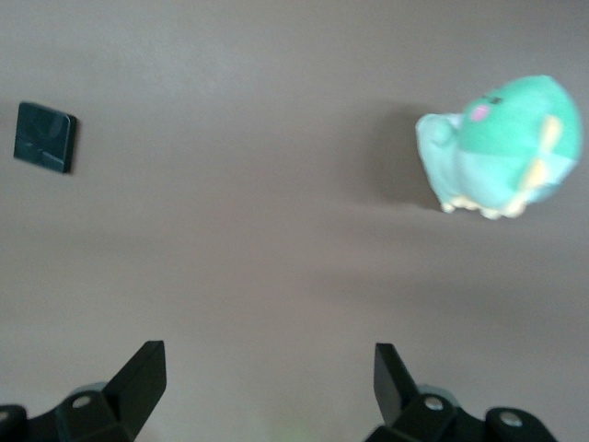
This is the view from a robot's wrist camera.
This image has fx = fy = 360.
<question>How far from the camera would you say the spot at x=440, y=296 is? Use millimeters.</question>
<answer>~545 millimeters</answer>
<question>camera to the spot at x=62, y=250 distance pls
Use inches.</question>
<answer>~21.7 inches</answer>
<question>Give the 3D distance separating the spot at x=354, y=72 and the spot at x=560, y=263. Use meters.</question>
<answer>~0.414 meters</answer>
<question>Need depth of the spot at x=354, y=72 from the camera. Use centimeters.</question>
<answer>~47.4 centimeters</answer>
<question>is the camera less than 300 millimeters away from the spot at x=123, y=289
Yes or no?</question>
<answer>No</answer>
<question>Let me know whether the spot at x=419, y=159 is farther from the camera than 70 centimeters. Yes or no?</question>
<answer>No</answer>
